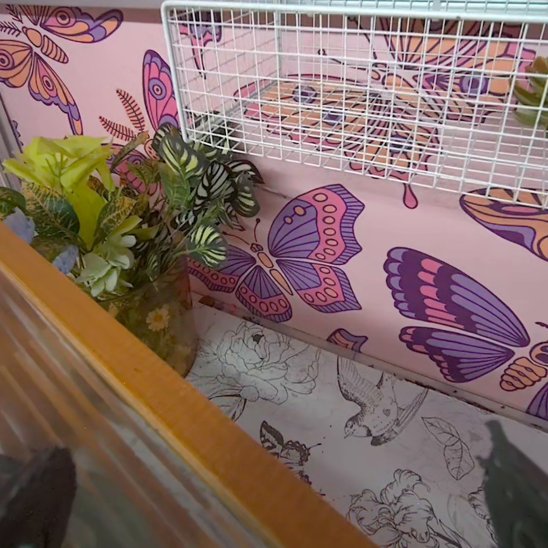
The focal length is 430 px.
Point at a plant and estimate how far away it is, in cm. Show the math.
Location: (114, 227)
Edges: (116, 148), (130, 290)
Size in pixels = √((130 − 116)² + (290 − 148)²) = 143 px
True size ≈ 15.5 cm
Distance = focal length × true size ÷ size in pixels = 430 × 15.5 ÷ 143 = 46.6 cm
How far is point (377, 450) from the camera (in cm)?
45.4
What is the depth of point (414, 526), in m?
0.395
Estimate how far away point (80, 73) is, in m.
0.574
